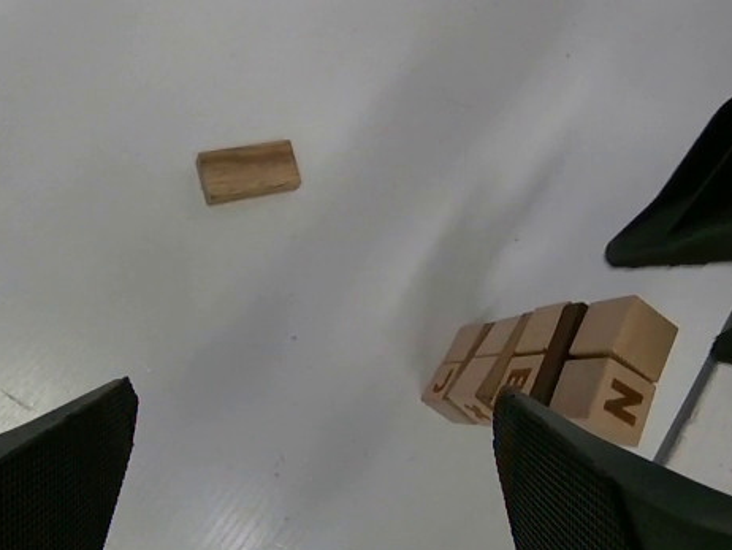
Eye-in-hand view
Would 'it's to the left of the block @ <251, 170>' be a correct hint for locating the plain cube @ <620, 328> in this photo? Answer in JSON.
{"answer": "no"}
If a divider is placed between the plain cube @ <620, 328> and the block @ <251, 170>, on which side of it in the image does the plain cube @ <620, 328> end up, right or left? Answer in JSON.
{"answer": "right"}
